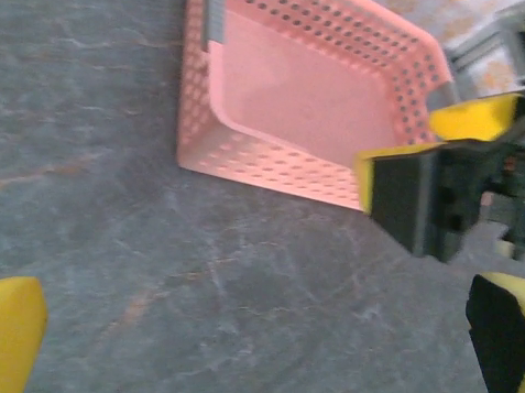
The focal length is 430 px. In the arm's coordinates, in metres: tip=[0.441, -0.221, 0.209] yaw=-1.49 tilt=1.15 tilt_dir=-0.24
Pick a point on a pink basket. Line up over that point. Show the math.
Pink basket: at (305, 75)
Where the gripper would land: (49, 371)
Gap right in the picture ≈ 0.188 m
Gap up in the picture ≈ 0.290 m
Picture right, in the arm's axes = (cos(yaw), sin(yaw)) = (cos(-1.49), sin(-1.49)) = (0.081, -0.997)
Picture up, in the arm's axes = (-sin(yaw), cos(yaw)) = (0.997, 0.081)
Move = gap right × picture right + gap up × picture up = 0.188 × (0.081, -0.997) + 0.290 × (0.997, 0.081) = (0.304, -0.164) m
Goal = tip + move = (0.441, -0.221) + (0.304, -0.164) = (0.745, -0.385) m
Length of the move = √(0.304² + (-0.164)²) = 0.345 m
Lined up already (within 0.02 m)? 0.345 ≥ 0.02, so no
